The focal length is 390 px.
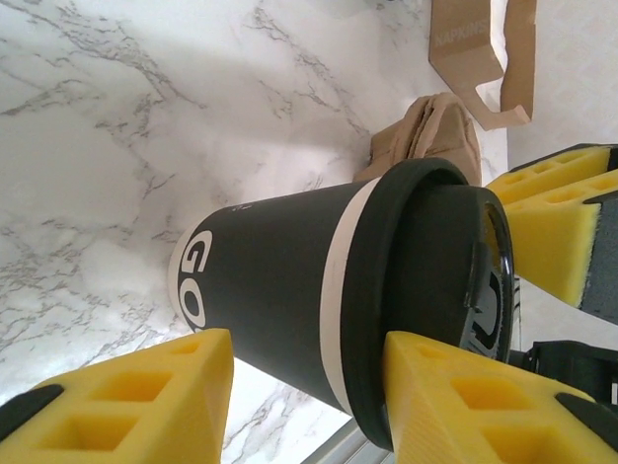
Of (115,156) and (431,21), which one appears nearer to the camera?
(115,156)

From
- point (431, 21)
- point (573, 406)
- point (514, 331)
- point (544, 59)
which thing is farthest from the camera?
point (514, 331)

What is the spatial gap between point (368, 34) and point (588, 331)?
64.2 centimetres

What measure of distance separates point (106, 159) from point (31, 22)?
0.161 ft

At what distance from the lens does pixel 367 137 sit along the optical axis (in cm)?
29.5

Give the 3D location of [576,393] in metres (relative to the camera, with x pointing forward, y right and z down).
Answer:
(0.065, 0.045, 0.027)

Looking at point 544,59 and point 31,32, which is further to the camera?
point 544,59

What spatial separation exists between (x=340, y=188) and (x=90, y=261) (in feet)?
0.317

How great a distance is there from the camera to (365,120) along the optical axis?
0.292 meters

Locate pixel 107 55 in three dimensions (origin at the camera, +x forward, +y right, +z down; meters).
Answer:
(0.146, -0.078, -0.068)

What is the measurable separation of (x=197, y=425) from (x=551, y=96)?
30.11 inches

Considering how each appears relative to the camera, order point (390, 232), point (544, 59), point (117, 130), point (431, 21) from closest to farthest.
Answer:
1. point (390, 232)
2. point (117, 130)
3. point (431, 21)
4. point (544, 59)

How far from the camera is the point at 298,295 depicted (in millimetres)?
104

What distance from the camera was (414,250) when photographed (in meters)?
0.095

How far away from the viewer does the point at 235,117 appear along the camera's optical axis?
195 mm

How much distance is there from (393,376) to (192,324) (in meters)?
0.101

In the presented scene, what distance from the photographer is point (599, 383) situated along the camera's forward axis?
0.362 metres

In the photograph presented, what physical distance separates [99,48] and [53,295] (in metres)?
0.093

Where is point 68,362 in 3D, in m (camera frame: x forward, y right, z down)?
(0.137, -0.086, 0.047)

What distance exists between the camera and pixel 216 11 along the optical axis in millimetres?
185

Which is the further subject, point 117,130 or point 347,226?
point 117,130

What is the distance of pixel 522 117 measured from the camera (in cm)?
48.3

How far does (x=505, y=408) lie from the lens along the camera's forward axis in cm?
6.8
